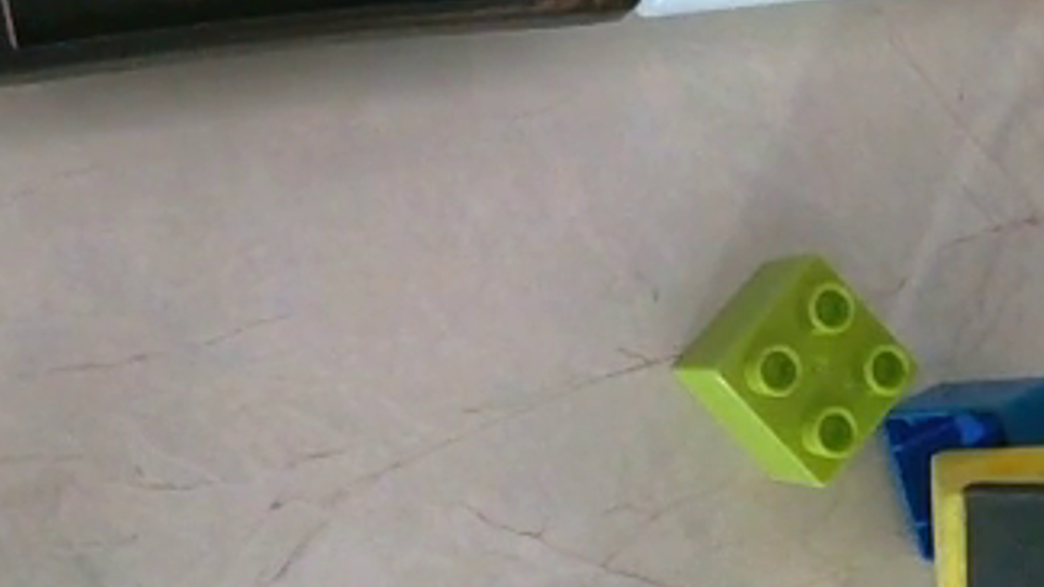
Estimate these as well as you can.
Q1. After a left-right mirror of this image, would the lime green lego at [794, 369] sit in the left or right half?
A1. Left.

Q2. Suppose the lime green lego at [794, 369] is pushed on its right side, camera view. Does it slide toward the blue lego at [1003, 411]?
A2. No.

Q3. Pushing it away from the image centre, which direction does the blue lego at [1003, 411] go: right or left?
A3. Right.

